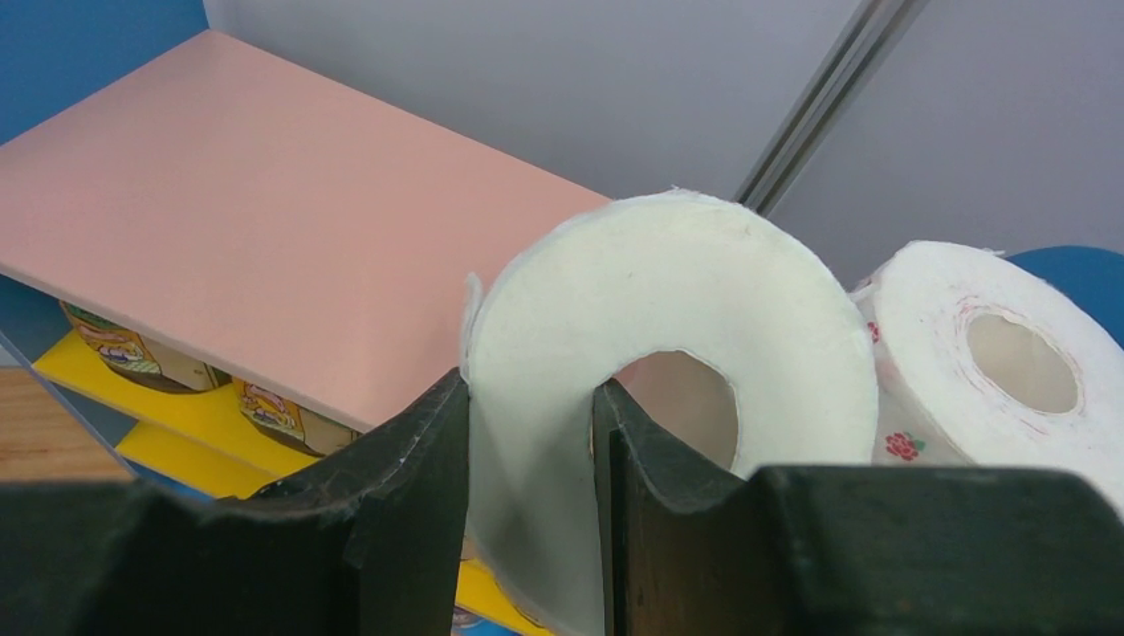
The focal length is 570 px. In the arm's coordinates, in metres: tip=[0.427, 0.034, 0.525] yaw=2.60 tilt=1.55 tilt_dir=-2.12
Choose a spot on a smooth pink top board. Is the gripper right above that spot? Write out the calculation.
Smooth pink top board: at (240, 208)
Where the gripper would land: (533, 383)
Gap right in the picture ≈ -0.139 m
Gap up in the picture ≈ 0.144 m
Picture right, in the arm's axes = (cos(yaw), sin(yaw)) = (cos(2.60), sin(2.60)) = (-0.857, 0.516)
Picture up, in the arm's axes = (-sin(yaw), cos(yaw)) = (-0.516, -0.857)
Move = gap right × picture right + gap up × picture up = -0.139 × (-0.857, 0.516) + 0.144 × (-0.516, -0.857) = (0.045, -0.195) m
Target = tip + move = (0.427, 0.034) + (0.045, -0.195) = (0.472, -0.161) m
Length of the move = √(0.045² + (-0.195)²) = 0.200 m
Lined up (within 0.02 m)? 0.200 ≥ 0.02, so no
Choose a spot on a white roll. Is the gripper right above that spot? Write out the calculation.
White roll: at (668, 272)
Where the gripper would land: (533, 383)
Gap right in the picture ≈ 0.023 m
Gap up in the picture ≈ 0.010 m
Picture right, in the arm's axes = (cos(yaw), sin(yaw)) = (cos(2.60), sin(2.60)) = (-0.857, 0.516)
Picture up, in the arm's axes = (-sin(yaw), cos(yaw)) = (-0.516, -0.857)
Move = gap right × picture right + gap up × picture up = 0.023 × (-0.857, 0.516) + 0.010 × (-0.516, -0.857) = (-0.025, 0.003) m
Target = tip + move = (0.427, 0.034) + (-0.025, 0.003) = (0.402, 0.037) m
Length of the move = √((-0.025)² + 0.003²) = 0.025 m
Lined up (within 0.02 m)? 0.025 ≥ 0.02, so no
